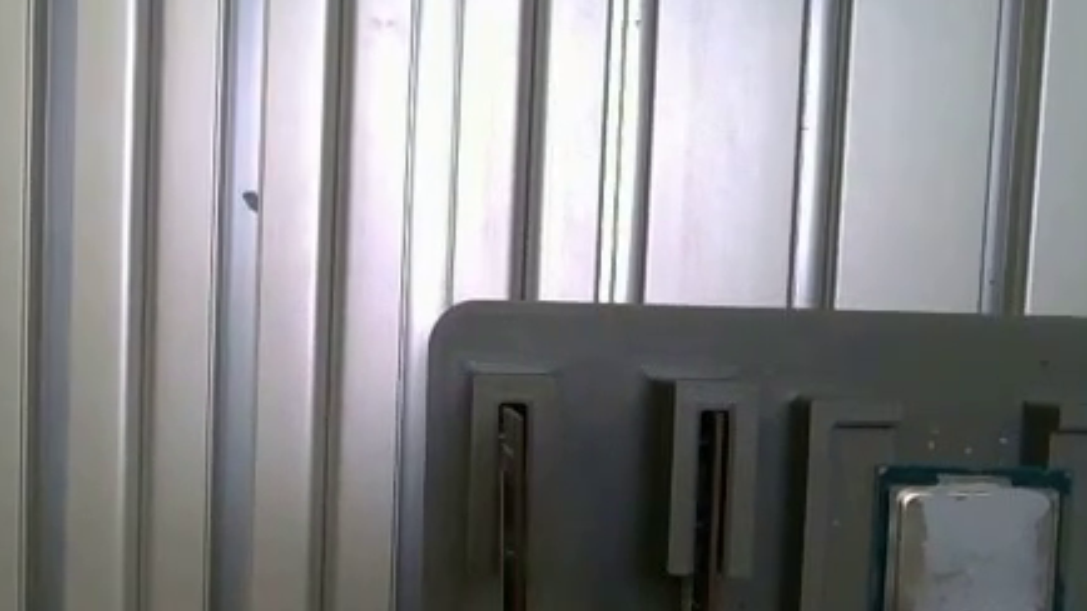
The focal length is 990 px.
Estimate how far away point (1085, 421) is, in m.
0.18
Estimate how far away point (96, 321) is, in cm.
20.6
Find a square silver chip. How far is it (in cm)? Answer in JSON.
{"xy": [970, 559], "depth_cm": 18.4}
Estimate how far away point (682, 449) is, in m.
0.18
